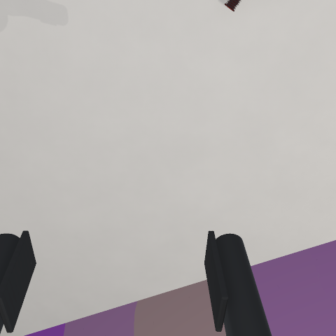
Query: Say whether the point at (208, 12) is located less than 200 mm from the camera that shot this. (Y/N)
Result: N.
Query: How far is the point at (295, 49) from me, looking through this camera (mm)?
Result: About 369 mm.
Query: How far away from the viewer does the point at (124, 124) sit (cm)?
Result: About 41.2 cm.
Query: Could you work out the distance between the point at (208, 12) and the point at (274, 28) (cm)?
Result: About 6.7 cm.
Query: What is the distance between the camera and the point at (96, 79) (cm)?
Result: About 38.1 cm.
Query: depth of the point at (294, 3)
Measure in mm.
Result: About 344 mm.
